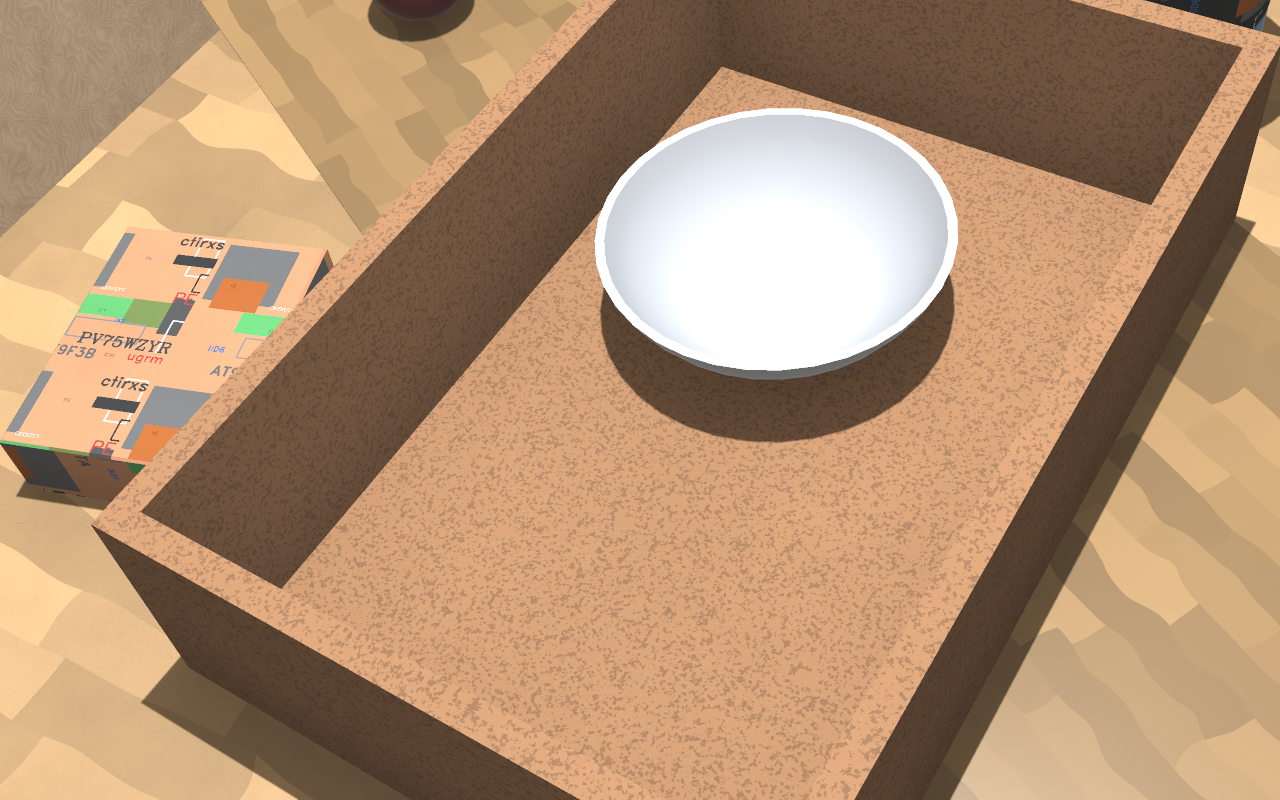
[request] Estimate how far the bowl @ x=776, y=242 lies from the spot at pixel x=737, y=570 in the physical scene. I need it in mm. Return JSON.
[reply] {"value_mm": 126}
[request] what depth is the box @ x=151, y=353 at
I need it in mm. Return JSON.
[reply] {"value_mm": 497}
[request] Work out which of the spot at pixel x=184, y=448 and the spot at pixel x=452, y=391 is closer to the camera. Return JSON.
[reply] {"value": "spot at pixel x=184, y=448"}
